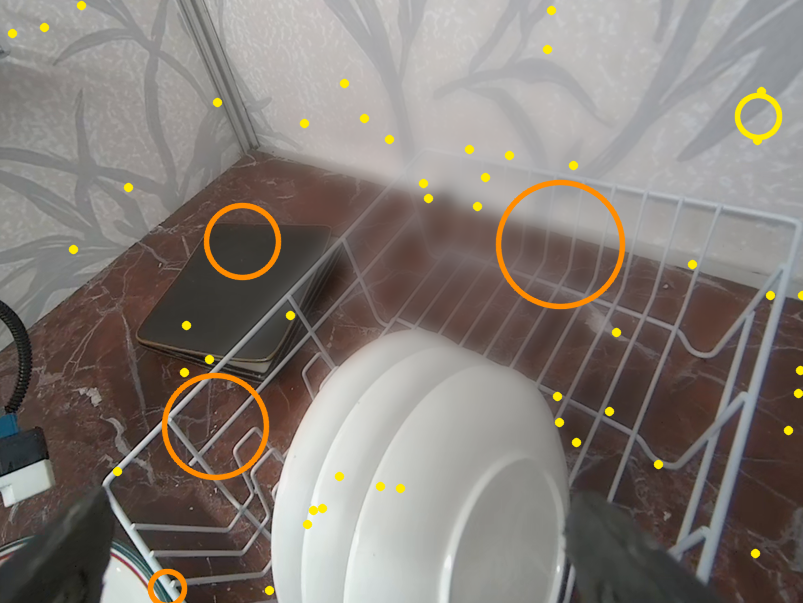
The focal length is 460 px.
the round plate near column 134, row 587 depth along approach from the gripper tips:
16 cm
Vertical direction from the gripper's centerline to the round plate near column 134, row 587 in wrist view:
Down
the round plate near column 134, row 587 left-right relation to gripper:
Left
